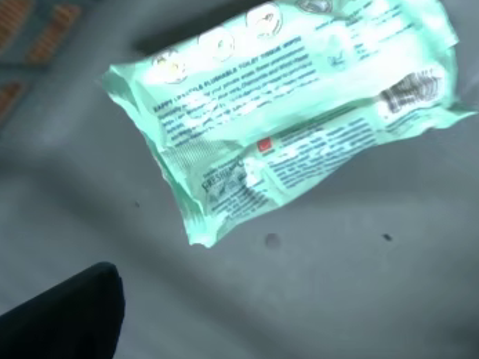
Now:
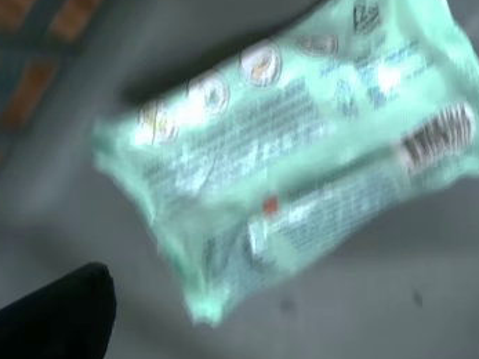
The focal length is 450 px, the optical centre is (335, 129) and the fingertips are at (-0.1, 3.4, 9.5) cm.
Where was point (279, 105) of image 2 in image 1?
[278, 55]
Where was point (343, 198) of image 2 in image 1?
[328, 139]
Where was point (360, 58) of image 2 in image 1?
[350, 17]
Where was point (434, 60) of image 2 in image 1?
[412, 23]
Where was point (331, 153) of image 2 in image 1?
[320, 99]
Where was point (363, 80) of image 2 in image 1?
[351, 37]
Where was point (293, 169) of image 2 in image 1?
[286, 111]
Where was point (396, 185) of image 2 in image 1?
[374, 130]
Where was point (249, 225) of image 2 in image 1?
[244, 159]
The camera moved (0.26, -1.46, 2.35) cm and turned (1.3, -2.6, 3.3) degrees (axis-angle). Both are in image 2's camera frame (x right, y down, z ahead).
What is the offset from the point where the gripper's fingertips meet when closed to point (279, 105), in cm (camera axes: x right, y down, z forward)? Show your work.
In image 1: (278, 55)
Lens distortion: small
Without the rotation = (278, 55) rotated by (-1.3, 2.6, -3.3) degrees = (295, 69)
Shift in y = 69 − 105 = -36 px
Pixels from centre = 69 − 129 = -60 px
Depth = (focal length × move down − pixels from centre × move ahead) ÷ shift = (450 × (-1.46) − (-60) × 2.35) ÷ (-36) = (-657 − (-141)) ÷ (-36) = -516 ÷ (-36) = 14.3 cm
Right of the camera = (x − centre x) × depth ÷ focal length = (279 − 335) × 14.3 ÷ 450 = -1.8 cm
Down from the camera = (y − centre y) × depth ÷ focal length = (105 − 129) × 14.3 ÷ 450 = -0.8 cm
Offset = (right, down, depth) − fingertips = (-1.8, -0.8, 14.3) − (-0.1, 3.4, 9.5) = (-1.7, -4.2, 4.8) cm
Between the fingers? no
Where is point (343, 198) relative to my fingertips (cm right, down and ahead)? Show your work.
In image 1: (328, 139)
Lens distortion: small
Without the rotation = (328, 139) rotated by (-1.3, 2.6, -3.3) degrees = (349, 149)
Shift in y = 149 − 198 = -49 px
Pixels from centre = 149 − 129 = 20 px
Depth = (focal length × move down − pixels from centre × move ahead) ÷ shift = (450 × (-1.46) − 20 × 2.35) ÷ (-49) = (-657 − 47) ÷ (-49) = -704 ÷ (-49) = 14.4 cm
Right of the camera = (x − centre x) × depth ÷ focal length = (343 − 335) × 14.4 ÷ 450 = 0.3 cm
Down from the camera = (y − centre y) × depth ÷ focal length = (198 − 129) × 14.4 ÷ 450 = 2.2 cm
Offset = (right, down, depth) − fingertips = (0.3, 2.2, 14.4) − (-0.1, 3.4, 9.5) = (0.4, -1.2, 4.9) cm
Between the fingers? no
